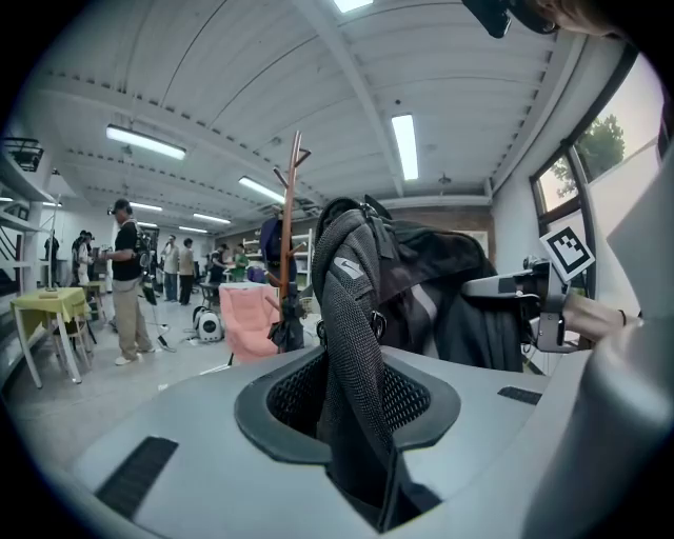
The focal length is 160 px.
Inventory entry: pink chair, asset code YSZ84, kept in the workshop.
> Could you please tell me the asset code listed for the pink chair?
The asset code is YSZ84.
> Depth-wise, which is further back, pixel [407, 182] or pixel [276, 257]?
pixel [407, 182]
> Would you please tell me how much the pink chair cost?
Sorry, I can't tell from the photo.
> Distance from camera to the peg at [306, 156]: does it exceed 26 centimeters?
Yes
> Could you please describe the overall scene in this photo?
The photo shows a bright indoor workspace with a white ceiling, long ceiling lights and windows on the right. A dark bag with a mesh strap is close to the camera, in front of a pink chair and a wooden coat stand. Several people are standing further back on the left, near a table with a yellow-green cover.
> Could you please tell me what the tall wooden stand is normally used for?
It is normally used for hanging coats, bags and similar items.
